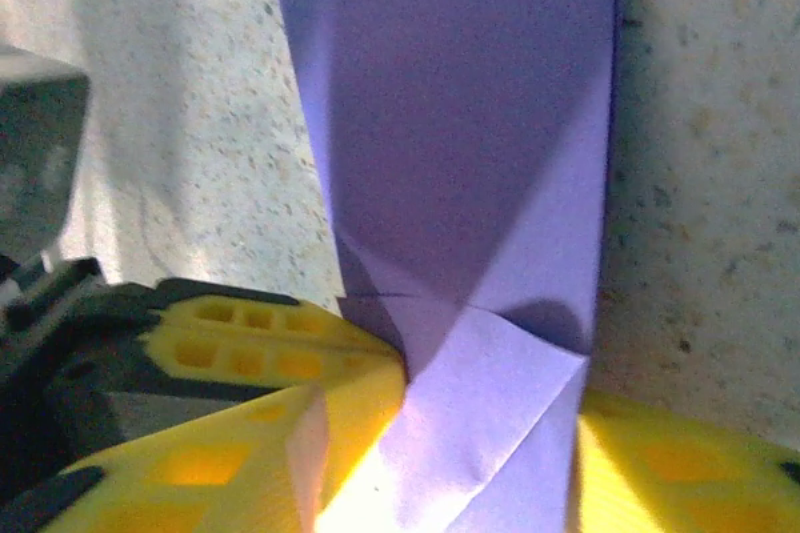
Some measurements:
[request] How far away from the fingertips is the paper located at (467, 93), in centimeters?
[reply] It measures 6.3 cm.
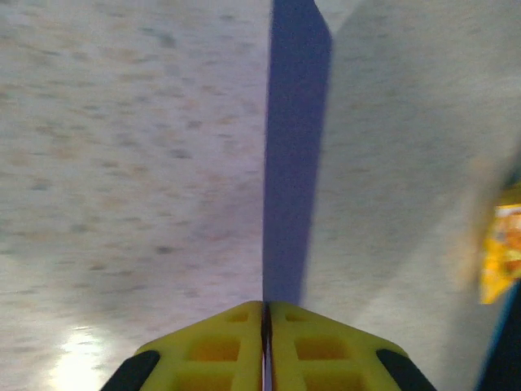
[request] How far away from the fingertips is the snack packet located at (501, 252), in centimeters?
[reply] It measures 33.0 cm.
